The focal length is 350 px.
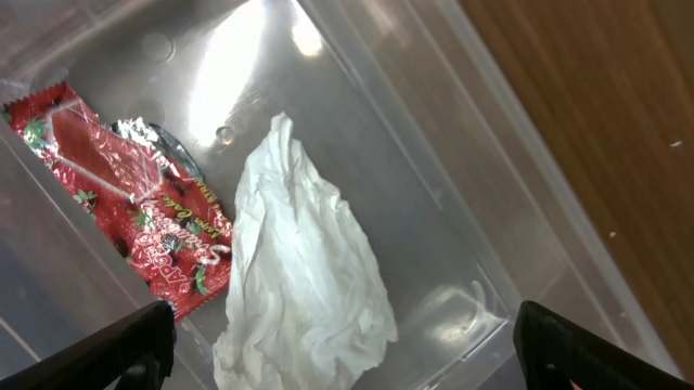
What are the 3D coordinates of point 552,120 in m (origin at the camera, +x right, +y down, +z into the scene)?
(0.143, -0.052, 0.243)

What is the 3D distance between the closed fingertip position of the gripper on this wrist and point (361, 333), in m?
0.10

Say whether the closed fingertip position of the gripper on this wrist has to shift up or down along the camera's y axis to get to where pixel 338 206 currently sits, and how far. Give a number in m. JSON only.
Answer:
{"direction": "up", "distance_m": 0.028}

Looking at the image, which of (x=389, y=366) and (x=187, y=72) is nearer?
(x=187, y=72)

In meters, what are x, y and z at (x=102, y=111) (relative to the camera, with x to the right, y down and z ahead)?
(-0.133, -0.046, 0.190)

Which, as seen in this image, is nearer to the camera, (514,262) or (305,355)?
(305,355)

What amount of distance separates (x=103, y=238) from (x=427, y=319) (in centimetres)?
19.2

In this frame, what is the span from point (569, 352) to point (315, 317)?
0.394 ft

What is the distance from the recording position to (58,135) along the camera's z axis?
6.87 inches

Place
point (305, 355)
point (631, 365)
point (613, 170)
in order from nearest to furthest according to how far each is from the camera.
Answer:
point (631, 365) < point (305, 355) < point (613, 170)

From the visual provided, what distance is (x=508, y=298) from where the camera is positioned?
23.4cm

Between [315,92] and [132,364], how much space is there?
16.8cm

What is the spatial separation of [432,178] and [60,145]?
20.3 cm

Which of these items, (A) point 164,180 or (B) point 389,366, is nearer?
(A) point 164,180

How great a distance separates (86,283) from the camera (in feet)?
0.65

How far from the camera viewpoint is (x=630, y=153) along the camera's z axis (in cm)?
25.5

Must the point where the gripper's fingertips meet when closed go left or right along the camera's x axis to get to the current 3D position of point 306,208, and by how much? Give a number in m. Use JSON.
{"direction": "left", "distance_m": 0.021}

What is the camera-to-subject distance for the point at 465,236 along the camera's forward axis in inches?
8.98

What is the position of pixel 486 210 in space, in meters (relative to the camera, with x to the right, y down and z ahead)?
(0.093, 0.010, 0.235)

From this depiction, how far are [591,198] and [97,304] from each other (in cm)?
32.9

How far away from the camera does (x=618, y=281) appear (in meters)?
0.26

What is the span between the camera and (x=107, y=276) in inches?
7.73

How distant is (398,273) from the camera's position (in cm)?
22.3

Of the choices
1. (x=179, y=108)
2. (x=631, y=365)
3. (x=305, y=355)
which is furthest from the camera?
(x=179, y=108)

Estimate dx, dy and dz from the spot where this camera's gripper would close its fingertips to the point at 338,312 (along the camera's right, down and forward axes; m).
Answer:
(-0.003, 0.024, 0.078)

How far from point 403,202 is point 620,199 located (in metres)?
0.17

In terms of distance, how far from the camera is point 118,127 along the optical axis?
0.607 feet
